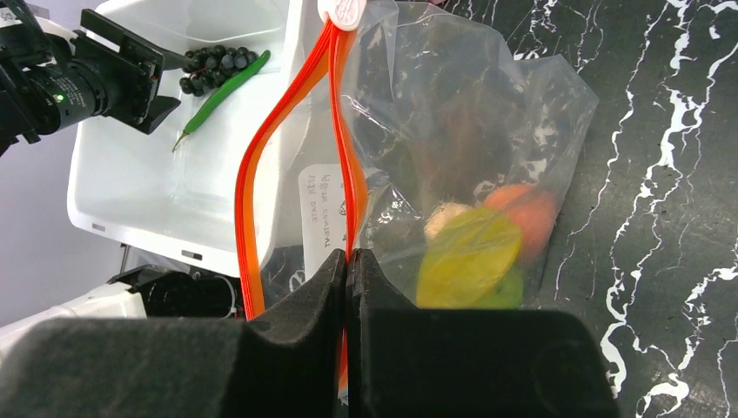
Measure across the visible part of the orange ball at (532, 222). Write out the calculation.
True size ≈ 6.4 cm
Edge pixels: (510, 185), (546, 245)
Apparent size = sqrt((546 - 510)^2 + (245 - 185)^2) = 70 px
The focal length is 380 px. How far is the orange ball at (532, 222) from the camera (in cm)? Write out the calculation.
Depth = focal length * true size / apparent size = 380 * 6.4 / 70 = 34.7 cm
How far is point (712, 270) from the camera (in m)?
0.286
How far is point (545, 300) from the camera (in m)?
0.345
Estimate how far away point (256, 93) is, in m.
0.556
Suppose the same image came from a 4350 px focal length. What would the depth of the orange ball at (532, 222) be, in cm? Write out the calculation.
Depth = focal length * true size / apparent size = 4350 * 6.4 / 70 = 397.7 cm
